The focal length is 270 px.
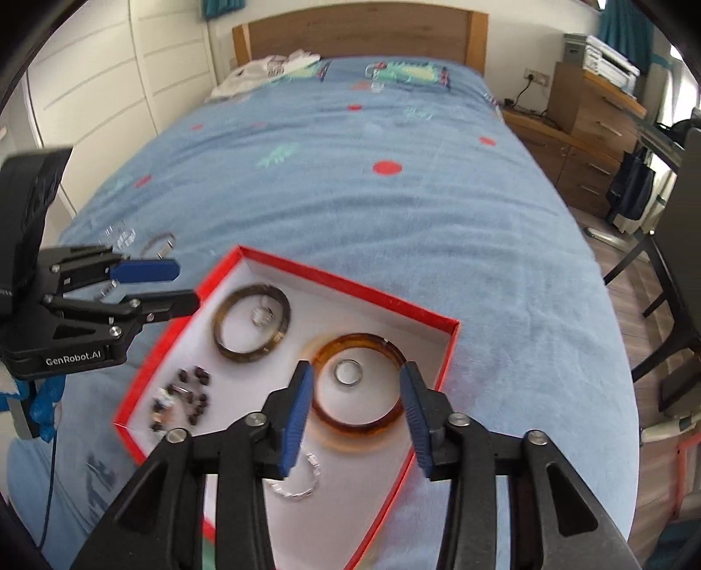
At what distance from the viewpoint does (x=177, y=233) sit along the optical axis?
0.305 meters

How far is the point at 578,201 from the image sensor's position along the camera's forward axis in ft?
3.646

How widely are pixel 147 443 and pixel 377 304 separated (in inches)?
9.18

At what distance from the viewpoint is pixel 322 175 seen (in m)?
0.362

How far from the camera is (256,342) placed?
214 mm

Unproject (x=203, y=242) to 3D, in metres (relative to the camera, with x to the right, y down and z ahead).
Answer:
(-0.187, -0.069, 0.286)

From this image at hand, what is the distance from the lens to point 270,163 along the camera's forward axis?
0.400 meters

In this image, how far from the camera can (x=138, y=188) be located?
419 mm

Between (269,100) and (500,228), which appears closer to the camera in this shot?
(500,228)

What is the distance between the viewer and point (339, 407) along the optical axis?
180 mm

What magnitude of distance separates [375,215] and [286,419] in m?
0.260

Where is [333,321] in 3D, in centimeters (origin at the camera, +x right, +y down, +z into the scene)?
(-1.9, 1.8, 21.9)

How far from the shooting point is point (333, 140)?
44.6 centimetres

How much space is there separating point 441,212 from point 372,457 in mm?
262

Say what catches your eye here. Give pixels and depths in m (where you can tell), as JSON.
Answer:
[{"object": "amber bangle", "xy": [357, 386]}, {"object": "red box", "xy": [351, 285], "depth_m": 0.199}, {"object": "thin silver chain bracelet", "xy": [298, 485]}]

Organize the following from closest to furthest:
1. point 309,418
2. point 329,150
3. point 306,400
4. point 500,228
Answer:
point 306,400
point 309,418
point 500,228
point 329,150

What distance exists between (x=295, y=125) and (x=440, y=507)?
0.684 meters

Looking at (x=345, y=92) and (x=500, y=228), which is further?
(x=345, y=92)
